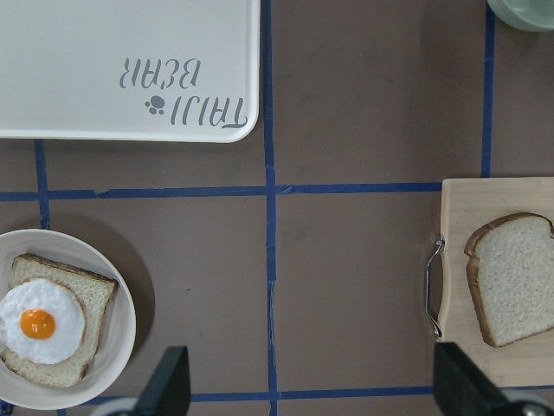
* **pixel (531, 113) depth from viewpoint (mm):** 434
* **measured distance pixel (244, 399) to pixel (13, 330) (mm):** 260
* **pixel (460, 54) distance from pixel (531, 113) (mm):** 103
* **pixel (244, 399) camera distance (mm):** 463
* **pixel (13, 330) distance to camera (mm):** 417
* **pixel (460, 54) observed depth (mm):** 425
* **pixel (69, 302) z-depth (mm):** 418
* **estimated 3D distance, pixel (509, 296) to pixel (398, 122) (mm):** 226
